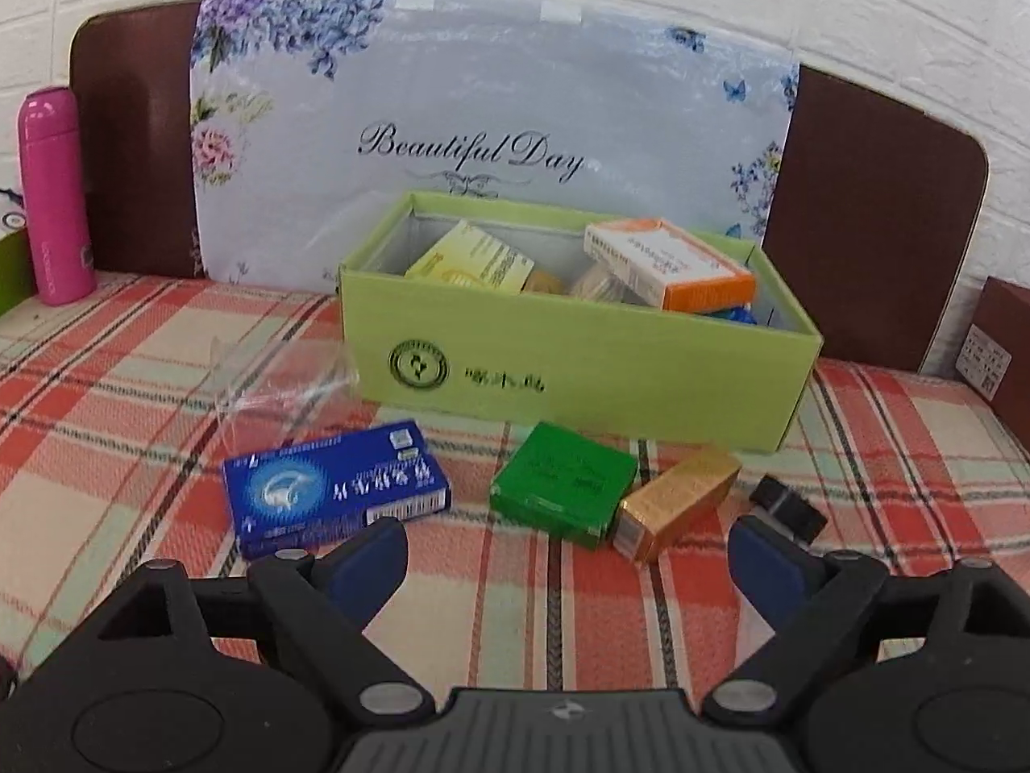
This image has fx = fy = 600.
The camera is 9 inches above the tabletop.
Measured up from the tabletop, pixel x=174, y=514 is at 0 inches.
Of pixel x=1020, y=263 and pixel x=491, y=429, pixel x=491, y=429 is lower.
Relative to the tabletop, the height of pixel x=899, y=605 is 6 inches.
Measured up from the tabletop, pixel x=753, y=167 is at 6 inches.
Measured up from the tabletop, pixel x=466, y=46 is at 8 inches.
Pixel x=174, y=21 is 9 inches above the tabletop.
